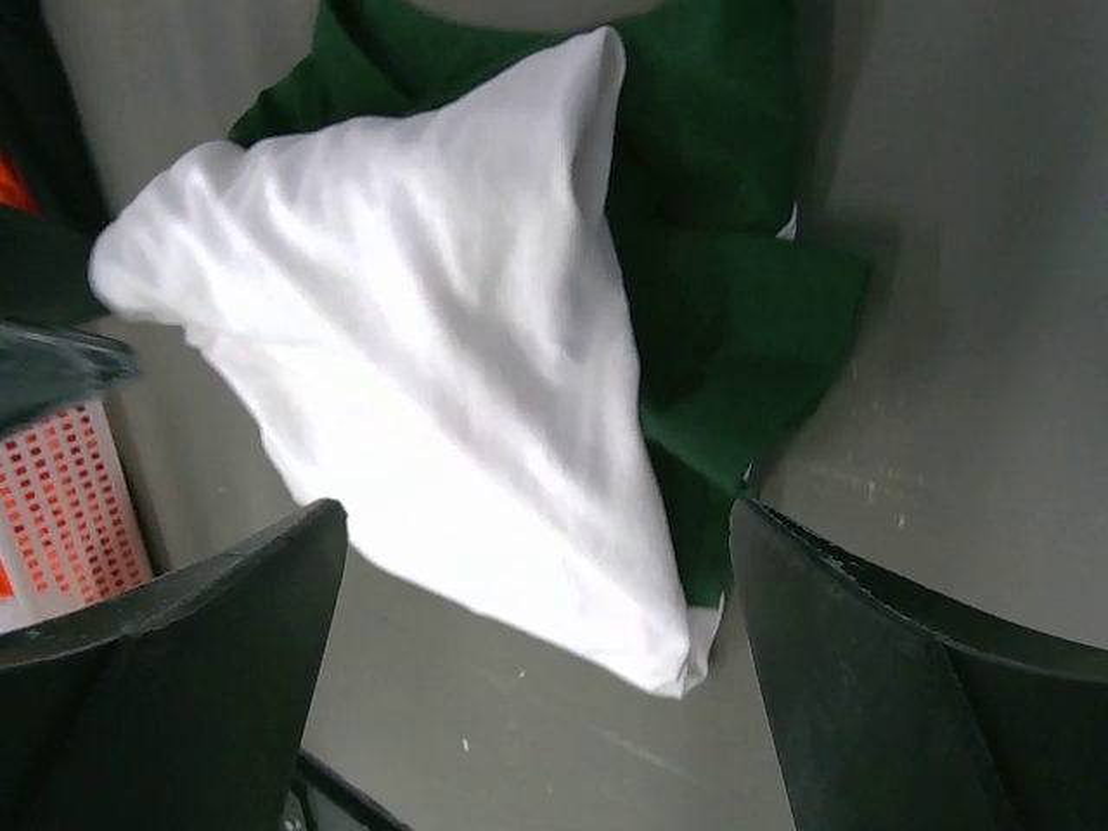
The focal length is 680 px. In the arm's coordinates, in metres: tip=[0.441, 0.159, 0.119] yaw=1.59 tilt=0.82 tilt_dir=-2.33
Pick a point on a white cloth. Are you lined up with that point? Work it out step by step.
White cloth: pixel (399, 284)
Spot straight below the gripper: (663, 438)
Gap right in the picture ≈ -0.061 m
Gap up in the picture ≈ 0.042 m
Picture right, in the arm's axes = (cos(yaw), sin(yaw)) = (cos(1.59), sin(1.59)) = (-0.019, 1.000)
Picture up, in the arm's axes = (-sin(yaw), cos(yaw)) = (-1.000, -0.019)
Move = gap right × picture right + gap up × picture up = -0.061 × (-0.019, 1.000) + 0.042 × (-1.000, -0.019) = (-0.041, -0.062) m
New position = tip + move = (0.441, 0.159) + (-0.041, -0.062) = (0.400, 0.097) m
Distance to move = √((-0.041)² + (-0.062)²) = 0.074 m
Lined up (within 0.02 m)? 0.074 ≥ 0.02, so no
